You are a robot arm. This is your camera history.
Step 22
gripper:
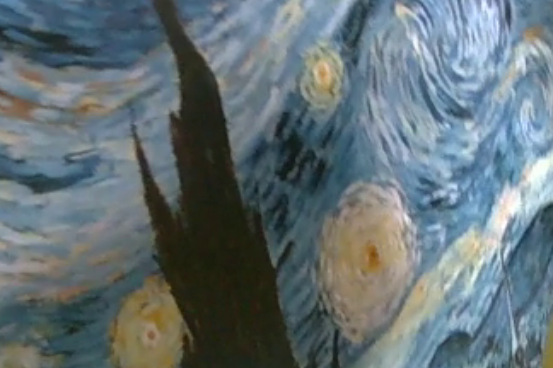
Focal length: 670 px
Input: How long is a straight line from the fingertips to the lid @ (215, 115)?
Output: 3.4 cm
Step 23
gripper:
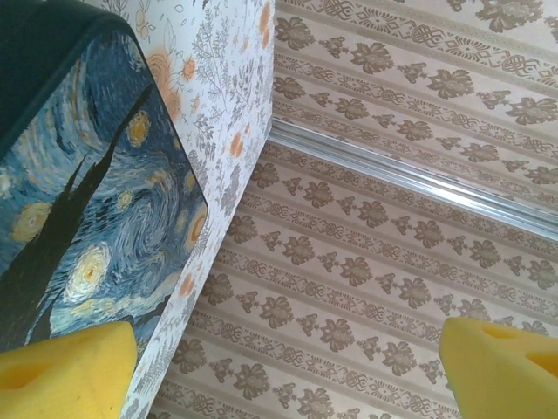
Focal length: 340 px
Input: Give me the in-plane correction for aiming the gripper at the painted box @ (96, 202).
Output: Left 6.3 cm; up 2.6 cm
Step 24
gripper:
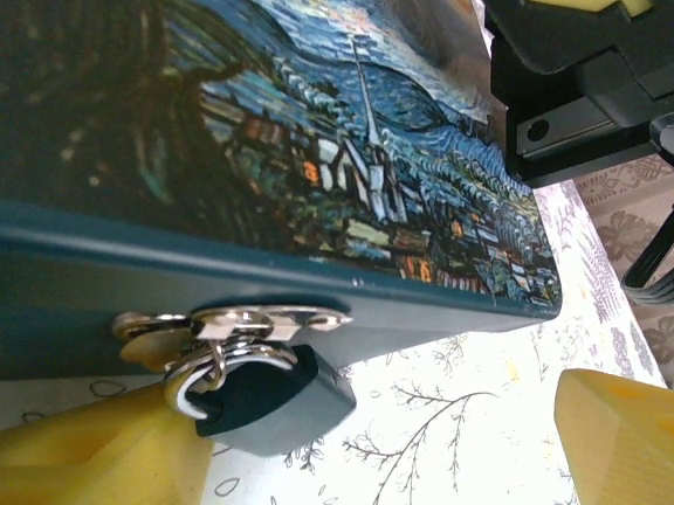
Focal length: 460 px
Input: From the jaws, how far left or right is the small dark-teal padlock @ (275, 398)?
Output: Left 2.0 cm
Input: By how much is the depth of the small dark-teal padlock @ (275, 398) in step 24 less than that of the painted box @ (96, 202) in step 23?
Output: 3.0 cm
